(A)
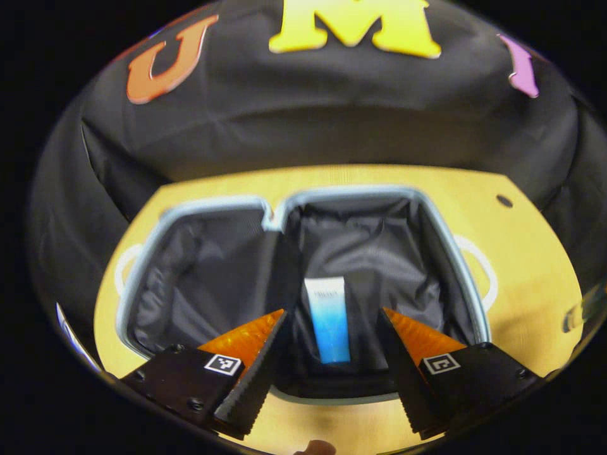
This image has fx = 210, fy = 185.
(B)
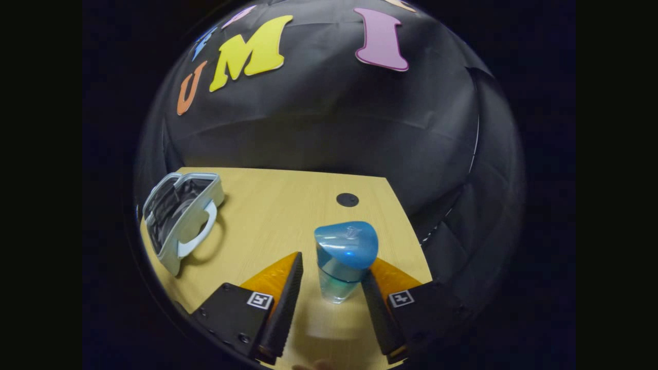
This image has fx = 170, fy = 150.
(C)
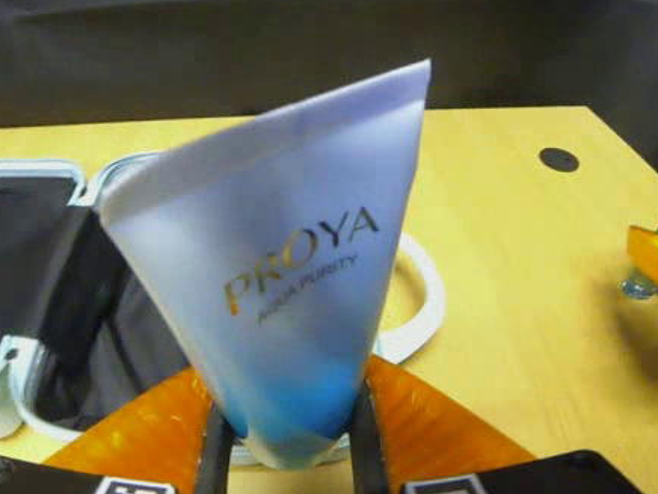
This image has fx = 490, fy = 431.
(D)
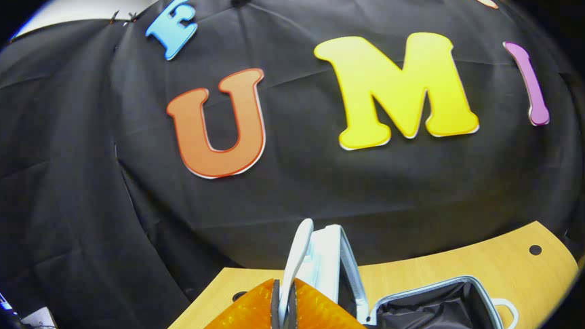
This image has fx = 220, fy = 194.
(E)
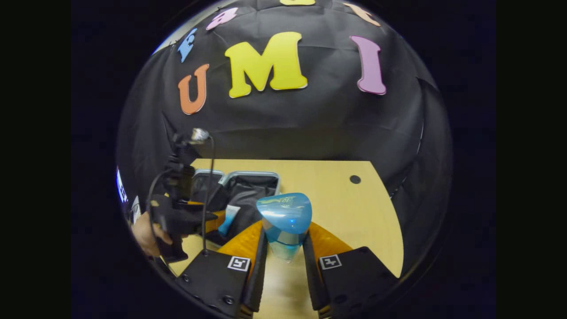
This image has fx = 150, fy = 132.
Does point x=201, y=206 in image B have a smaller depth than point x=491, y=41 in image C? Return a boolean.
True
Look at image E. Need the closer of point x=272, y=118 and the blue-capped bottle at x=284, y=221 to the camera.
The blue-capped bottle at x=284, y=221
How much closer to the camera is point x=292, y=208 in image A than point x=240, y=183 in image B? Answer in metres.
0.196 meters
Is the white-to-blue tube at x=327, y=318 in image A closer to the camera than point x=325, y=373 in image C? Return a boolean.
False
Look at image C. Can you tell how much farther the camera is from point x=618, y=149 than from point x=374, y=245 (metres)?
0.467 meters
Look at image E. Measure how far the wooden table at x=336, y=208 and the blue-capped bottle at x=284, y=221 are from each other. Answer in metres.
0.428 meters
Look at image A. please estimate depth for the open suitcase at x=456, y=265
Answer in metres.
0.170 meters
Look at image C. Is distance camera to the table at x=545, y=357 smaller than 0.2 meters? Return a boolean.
False
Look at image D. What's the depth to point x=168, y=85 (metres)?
0.534 meters
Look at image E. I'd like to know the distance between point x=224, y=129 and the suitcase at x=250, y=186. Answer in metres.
0.367 meters
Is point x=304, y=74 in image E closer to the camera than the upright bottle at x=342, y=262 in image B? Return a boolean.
False
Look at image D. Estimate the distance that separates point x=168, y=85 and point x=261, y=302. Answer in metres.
0.672 meters
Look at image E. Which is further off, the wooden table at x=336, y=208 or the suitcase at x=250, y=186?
The suitcase
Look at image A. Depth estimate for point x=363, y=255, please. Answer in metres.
0.260 meters
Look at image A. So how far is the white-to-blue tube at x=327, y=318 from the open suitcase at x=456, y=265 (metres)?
0.161 meters
